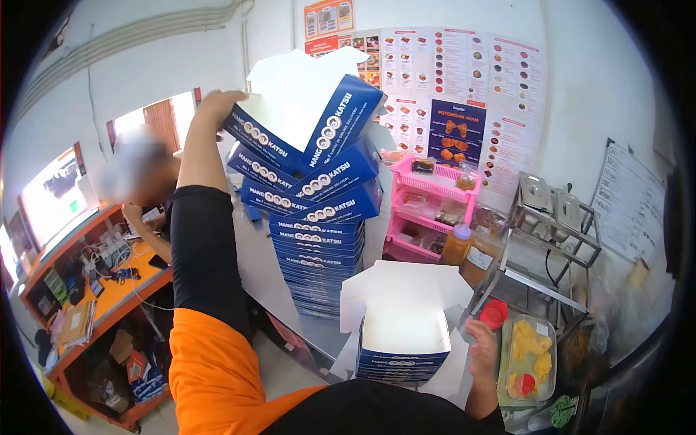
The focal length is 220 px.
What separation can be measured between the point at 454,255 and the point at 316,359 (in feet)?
3.886

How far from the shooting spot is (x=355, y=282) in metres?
0.425

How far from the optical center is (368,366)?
14.92 inches

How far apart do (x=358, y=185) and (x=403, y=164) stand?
56.6cm

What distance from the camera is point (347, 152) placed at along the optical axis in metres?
0.312

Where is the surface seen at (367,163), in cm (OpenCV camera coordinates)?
(3.9, -8.7, 32.4)

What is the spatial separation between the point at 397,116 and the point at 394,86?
12.8cm

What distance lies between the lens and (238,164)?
1.179 ft

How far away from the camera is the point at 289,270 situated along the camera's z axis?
0.502 meters

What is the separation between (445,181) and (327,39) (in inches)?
32.47

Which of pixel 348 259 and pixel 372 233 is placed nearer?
pixel 348 259

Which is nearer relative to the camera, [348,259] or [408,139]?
[348,259]

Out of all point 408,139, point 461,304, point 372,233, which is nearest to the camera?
point 461,304

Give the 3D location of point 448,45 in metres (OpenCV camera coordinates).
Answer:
(0.374, -0.611, 0.521)

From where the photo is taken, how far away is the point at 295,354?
1314 millimetres

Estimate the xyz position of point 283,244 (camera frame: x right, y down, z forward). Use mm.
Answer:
(-117, 48, 444)

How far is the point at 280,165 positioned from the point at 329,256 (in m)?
0.195

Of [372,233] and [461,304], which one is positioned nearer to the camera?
[461,304]

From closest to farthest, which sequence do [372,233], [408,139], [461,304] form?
[461,304], [372,233], [408,139]

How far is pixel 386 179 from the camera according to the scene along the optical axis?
44.4cm

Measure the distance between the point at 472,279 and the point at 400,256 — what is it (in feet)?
1.013

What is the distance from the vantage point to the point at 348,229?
1.274 ft

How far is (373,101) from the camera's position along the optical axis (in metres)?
0.269
